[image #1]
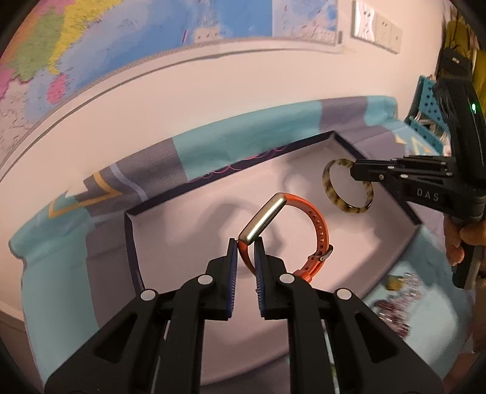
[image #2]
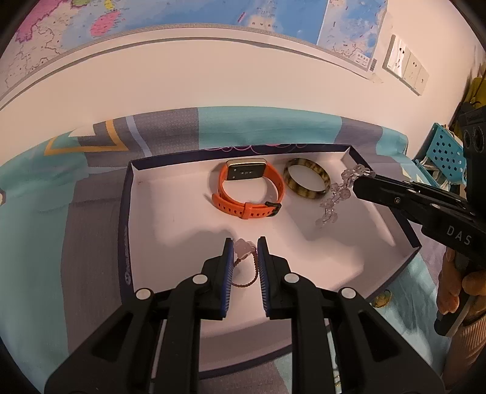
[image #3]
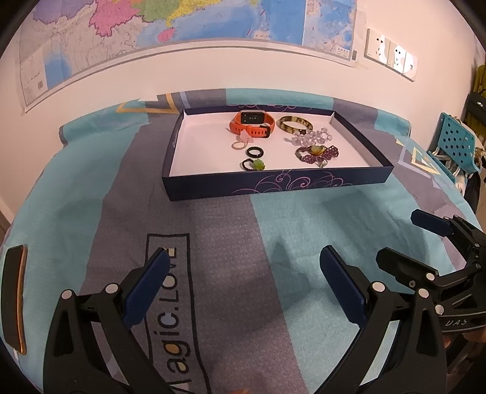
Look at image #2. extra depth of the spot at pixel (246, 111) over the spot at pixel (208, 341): 137 mm
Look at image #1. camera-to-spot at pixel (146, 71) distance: 154 mm
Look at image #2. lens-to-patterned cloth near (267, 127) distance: 256 mm
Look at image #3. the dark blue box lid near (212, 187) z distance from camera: 178 mm
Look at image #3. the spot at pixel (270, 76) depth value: 336 mm
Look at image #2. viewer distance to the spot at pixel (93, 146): 180 mm
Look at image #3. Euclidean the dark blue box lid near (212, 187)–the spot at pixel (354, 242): 150 mm
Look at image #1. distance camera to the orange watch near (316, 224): 134 mm
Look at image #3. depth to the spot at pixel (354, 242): 157 mm
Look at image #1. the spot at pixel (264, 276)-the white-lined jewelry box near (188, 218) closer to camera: the spot at pixel (264, 276)
